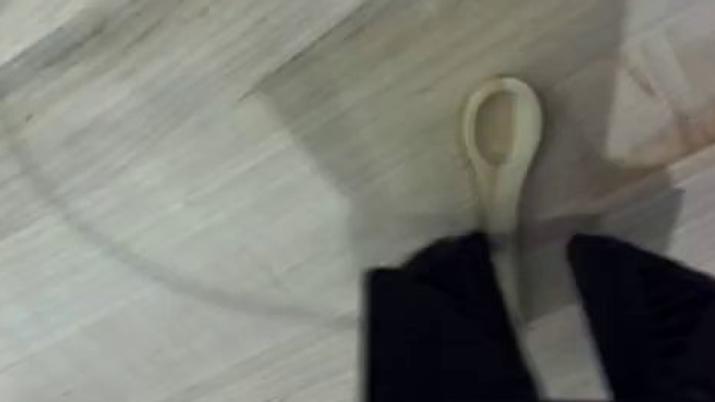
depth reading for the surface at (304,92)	18.3 cm
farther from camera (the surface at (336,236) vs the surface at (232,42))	the surface at (336,236)
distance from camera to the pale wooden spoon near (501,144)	18.4 cm
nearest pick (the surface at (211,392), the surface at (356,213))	the surface at (356,213)
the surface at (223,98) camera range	18.6 cm
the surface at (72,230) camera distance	21.2 cm
